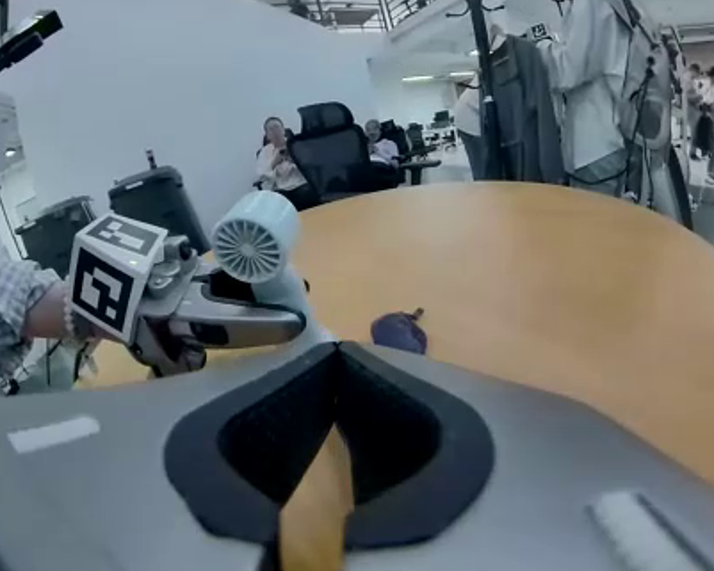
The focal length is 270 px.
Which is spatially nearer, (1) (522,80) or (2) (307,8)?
(1) (522,80)

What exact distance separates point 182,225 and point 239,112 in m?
1.21

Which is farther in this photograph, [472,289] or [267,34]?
[267,34]

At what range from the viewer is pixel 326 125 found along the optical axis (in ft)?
3.86

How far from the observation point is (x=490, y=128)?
33.97 inches

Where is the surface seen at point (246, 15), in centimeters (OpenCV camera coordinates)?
(-107.8, -251.5, 161.1)

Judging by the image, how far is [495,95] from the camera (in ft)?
2.60

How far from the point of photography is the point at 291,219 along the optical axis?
0.20 meters

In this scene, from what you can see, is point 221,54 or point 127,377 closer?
point 127,377

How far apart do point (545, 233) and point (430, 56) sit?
18.022 ft

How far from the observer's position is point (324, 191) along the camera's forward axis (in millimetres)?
1233

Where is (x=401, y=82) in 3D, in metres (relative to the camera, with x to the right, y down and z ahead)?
(0.998, -4.172, 4.543)

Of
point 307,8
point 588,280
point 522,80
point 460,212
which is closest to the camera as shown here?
point 588,280

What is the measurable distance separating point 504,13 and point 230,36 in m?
3.19

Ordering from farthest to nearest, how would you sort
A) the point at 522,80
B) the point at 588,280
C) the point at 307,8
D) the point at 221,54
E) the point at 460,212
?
the point at 307,8, the point at 221,54, the point at 522,80, the point at 460,212, the point at 588,280

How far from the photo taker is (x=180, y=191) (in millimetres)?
1647

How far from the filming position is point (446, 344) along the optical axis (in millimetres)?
264

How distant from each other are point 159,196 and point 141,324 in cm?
190.0

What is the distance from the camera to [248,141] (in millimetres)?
2140

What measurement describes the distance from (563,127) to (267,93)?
97.20 inches

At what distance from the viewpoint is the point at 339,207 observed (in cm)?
76.4

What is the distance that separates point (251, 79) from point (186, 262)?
105.09 inches

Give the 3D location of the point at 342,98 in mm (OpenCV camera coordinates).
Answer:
(-145, -2003, 2441)
